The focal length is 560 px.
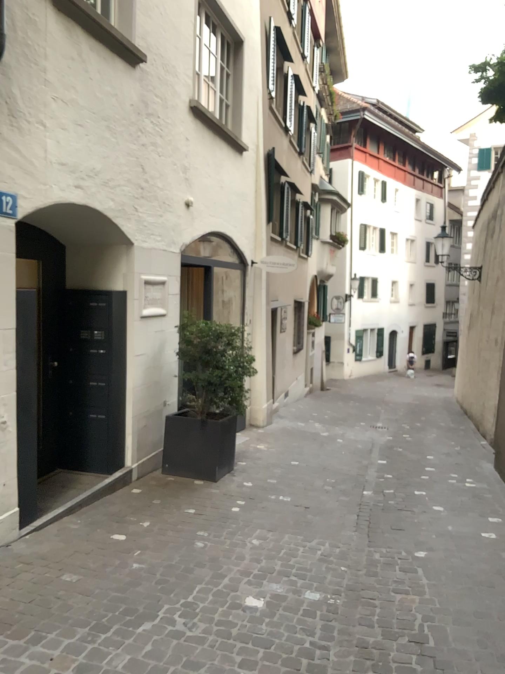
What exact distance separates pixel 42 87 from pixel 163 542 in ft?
10.7

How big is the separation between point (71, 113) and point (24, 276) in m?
1.33

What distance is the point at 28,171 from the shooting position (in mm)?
3783

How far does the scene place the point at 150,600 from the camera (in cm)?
308

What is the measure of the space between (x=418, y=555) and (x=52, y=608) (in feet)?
7.92

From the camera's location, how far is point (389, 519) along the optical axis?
15.2 feet

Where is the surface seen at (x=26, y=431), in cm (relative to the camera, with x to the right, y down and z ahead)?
(-159, 68, 394)

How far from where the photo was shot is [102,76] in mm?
4629

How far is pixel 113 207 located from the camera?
4887 mm

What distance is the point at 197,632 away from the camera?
9.27 ft

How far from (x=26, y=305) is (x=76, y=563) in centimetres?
173

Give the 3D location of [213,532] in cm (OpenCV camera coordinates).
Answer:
(-30, 146, 418)

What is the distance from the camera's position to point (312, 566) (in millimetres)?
3707

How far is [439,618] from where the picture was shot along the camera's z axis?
10.1 feet

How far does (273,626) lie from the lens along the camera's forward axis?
116 inches

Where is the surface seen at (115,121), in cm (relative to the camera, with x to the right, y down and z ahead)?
(-119, -185, 486)
